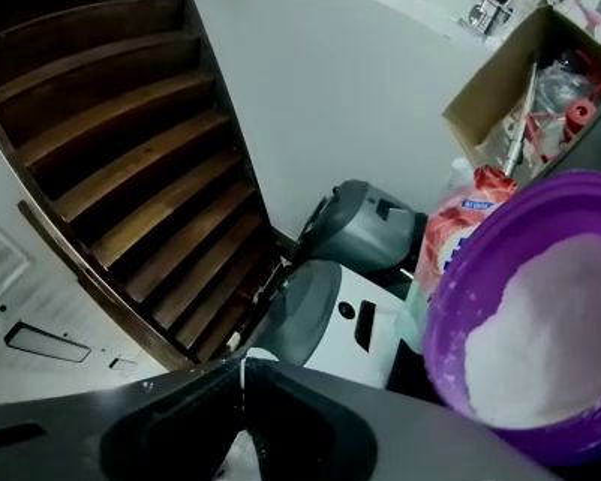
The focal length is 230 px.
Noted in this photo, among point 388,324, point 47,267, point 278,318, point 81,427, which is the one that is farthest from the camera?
point 47,267

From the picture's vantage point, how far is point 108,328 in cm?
225.1

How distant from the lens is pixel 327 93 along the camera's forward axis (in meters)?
1.147

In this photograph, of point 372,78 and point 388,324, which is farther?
point 372,78

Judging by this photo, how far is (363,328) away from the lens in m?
0.577

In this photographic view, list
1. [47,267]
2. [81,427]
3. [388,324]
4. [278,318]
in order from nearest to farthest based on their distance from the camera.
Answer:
[81,427] < [278,318] < [388,324] < [47,267]

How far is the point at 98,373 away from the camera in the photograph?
7.789ft

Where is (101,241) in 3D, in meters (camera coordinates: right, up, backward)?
(-0.941, 0.001, -0.814)

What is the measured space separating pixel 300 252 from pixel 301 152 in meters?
0.671

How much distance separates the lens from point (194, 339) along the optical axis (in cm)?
134.9

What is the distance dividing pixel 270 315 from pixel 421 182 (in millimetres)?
1167

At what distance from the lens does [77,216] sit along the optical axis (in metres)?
0.639

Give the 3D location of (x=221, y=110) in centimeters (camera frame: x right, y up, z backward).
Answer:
(-49.6, 89.3, -134.4)

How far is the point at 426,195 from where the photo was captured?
1.311 meters

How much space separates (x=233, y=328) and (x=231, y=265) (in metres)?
0.537

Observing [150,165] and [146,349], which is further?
[146,349]

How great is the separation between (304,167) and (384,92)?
0.655 m

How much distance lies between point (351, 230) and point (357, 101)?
0.701 metres

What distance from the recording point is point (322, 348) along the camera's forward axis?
0.500m

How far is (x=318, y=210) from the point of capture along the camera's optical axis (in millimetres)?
1332

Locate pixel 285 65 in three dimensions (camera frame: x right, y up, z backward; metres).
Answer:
(-0.037, 0.978, -1.100)

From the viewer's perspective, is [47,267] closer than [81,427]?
No

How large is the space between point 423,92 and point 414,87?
4.9 cm
